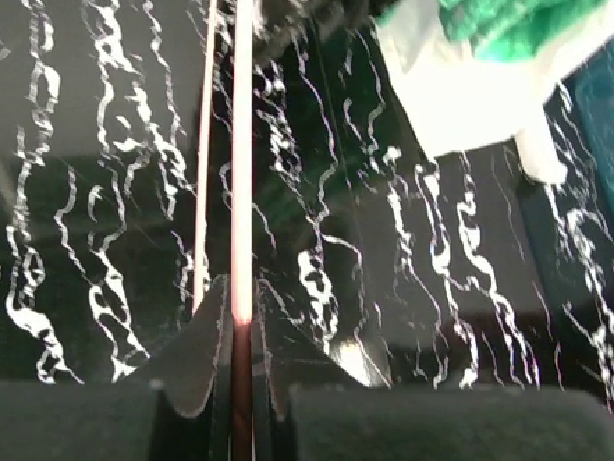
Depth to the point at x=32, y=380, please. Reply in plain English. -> About 34.4 cm.
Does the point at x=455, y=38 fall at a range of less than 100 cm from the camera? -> Yes.
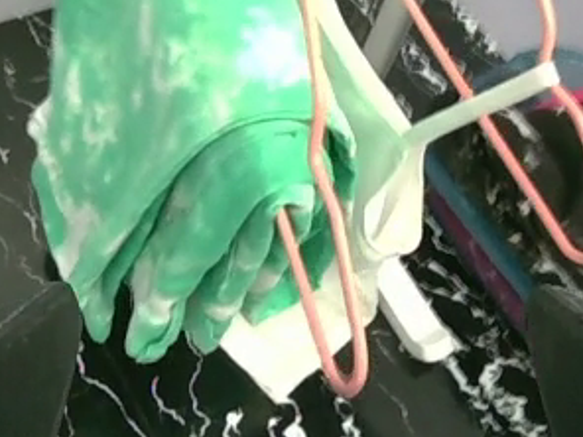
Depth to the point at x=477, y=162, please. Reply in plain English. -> About 62.3 cm.
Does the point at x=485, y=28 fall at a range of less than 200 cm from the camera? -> Yes.
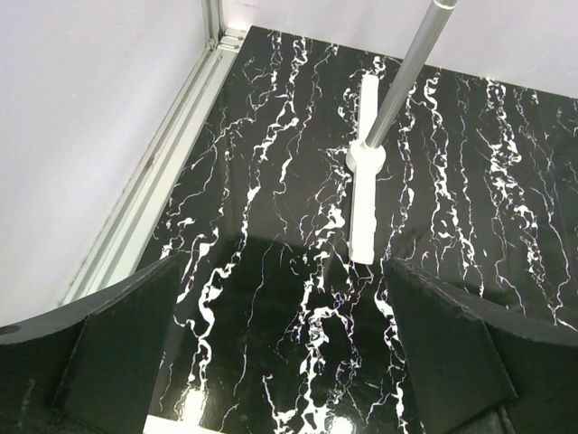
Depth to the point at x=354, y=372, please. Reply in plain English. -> About 40.6 cm.
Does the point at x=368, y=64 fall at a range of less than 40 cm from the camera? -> No.
